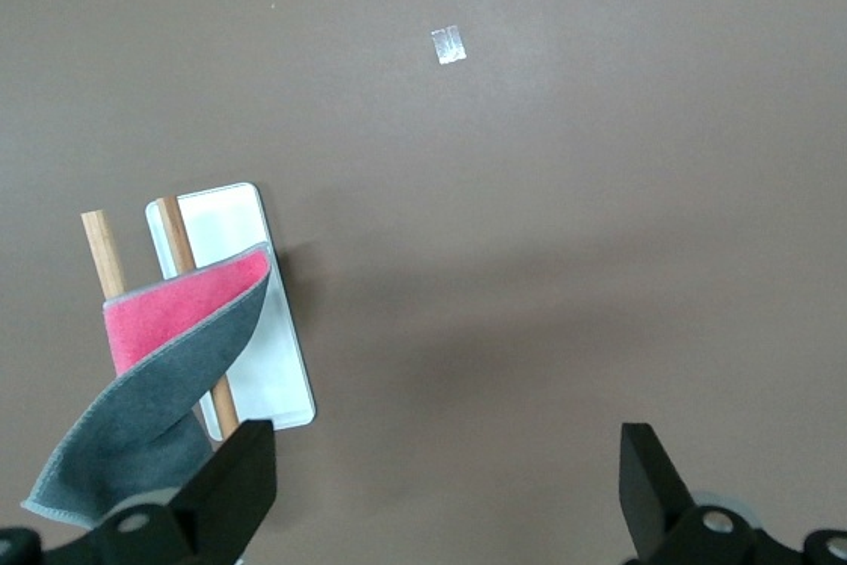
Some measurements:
The gap from the gripper tips to the white tray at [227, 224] is around 17.7 inches.
Measured left/right from the fingertips, the cloth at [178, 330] sits 8.6 inches to the left.
Moving straight along its axis, the tool tip reaches the level of the cloth after 10.2 inches.
